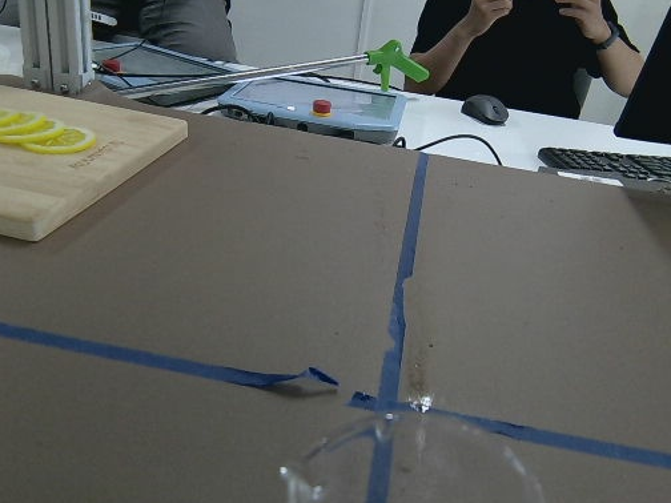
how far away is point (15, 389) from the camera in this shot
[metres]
The depth is 0.293 m.
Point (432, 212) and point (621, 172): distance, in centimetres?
56.8 cm
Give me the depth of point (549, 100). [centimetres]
Roughly 154.1 cm from the viewpoint.
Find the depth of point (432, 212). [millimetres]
Estimated at 526 mm.
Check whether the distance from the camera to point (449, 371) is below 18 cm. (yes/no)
no
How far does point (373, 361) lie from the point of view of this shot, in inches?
Around 13.4 in.
